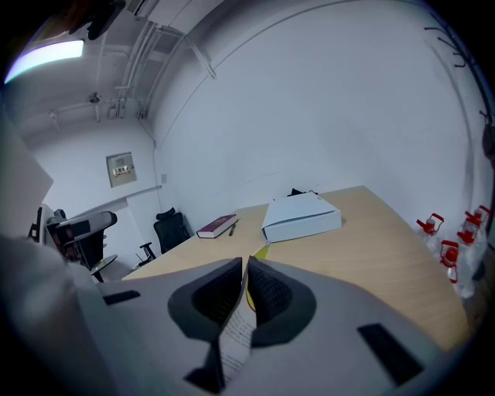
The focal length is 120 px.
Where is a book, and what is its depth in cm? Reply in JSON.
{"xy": [222, 223], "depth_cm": 65.6}
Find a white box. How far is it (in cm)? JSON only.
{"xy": [303, 215], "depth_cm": 32.6}
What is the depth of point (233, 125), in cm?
84.6
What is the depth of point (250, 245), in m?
0.40
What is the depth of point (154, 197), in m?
1.74
